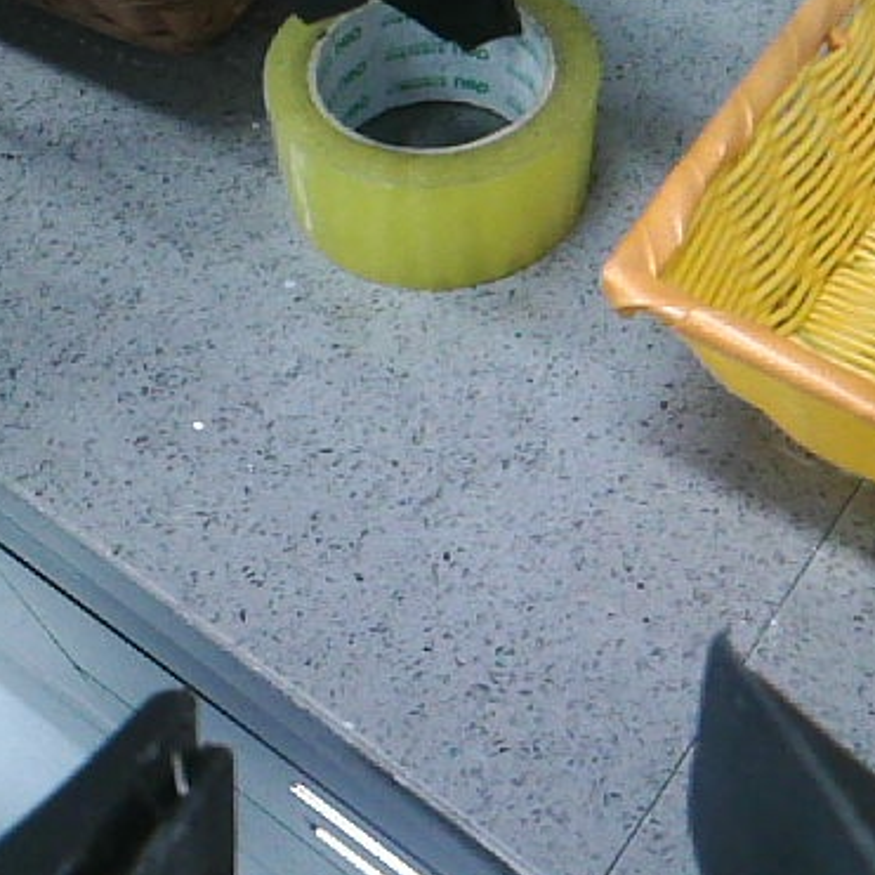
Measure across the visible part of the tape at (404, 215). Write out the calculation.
Physical size ≈ 10.3 cm
Edge pixels: (283, 171), (595, 108)
Apparent size = √((595 - 283)² + (171 - 108)²) = 318 px
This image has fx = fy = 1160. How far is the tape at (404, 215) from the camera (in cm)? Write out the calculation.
Distance = focal length × physical size / apparent size = 1160 × 10.3 / 318 = 37.6 cm
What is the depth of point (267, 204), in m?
0.419
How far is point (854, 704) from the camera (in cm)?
31.2
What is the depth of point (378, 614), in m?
0.331
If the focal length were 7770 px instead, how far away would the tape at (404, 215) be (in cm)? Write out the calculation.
Distance = focal length × physical size / apparent size = 7770 × 10.3 / 318 = 251.7 cm
